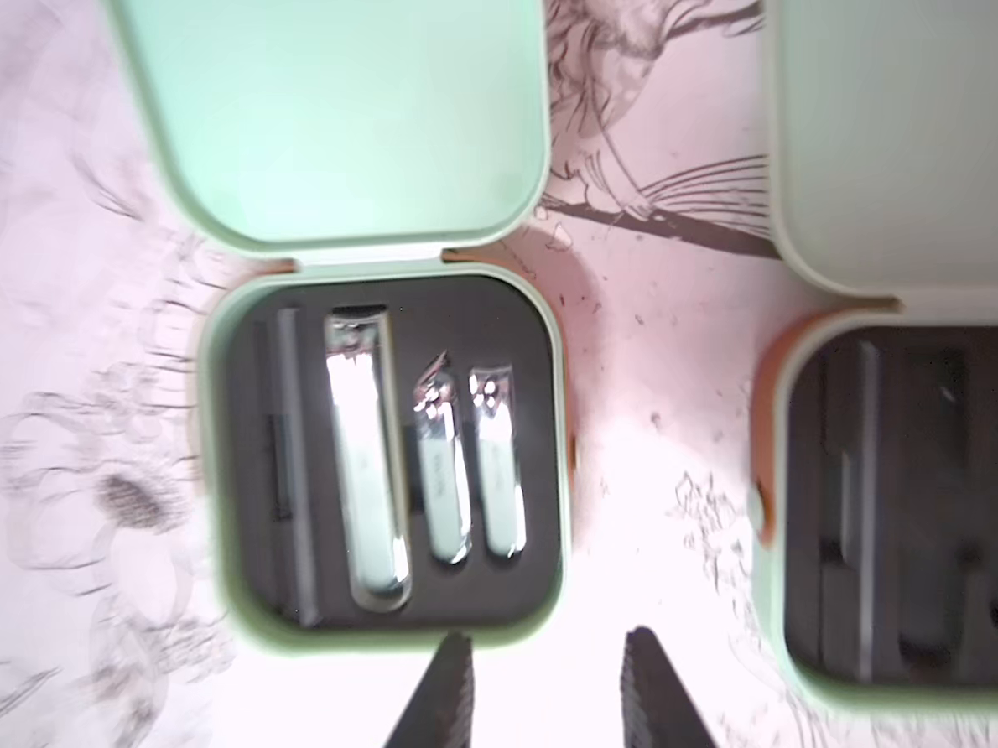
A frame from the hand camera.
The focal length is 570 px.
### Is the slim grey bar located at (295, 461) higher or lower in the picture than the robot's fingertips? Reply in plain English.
The slim grey bar located at (295, 461) is higher in the picture.

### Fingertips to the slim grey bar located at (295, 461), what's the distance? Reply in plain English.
The slim grey bar located at (295, 461) is 10.9 centimetres away.

